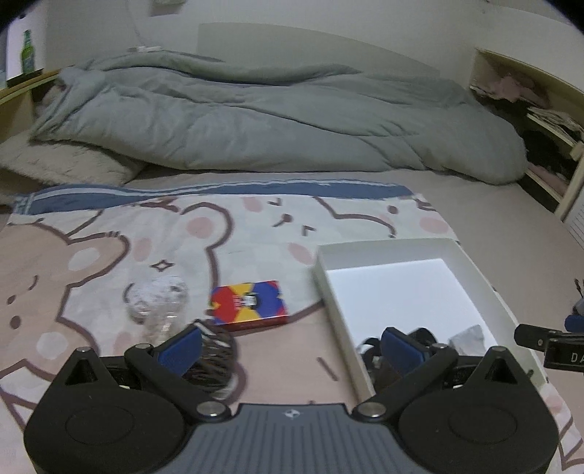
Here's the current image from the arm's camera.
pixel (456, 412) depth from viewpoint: 2.1 inches
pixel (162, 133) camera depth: 20.4 inches
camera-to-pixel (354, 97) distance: 29.3 inches
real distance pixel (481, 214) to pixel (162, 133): 34.7 inches
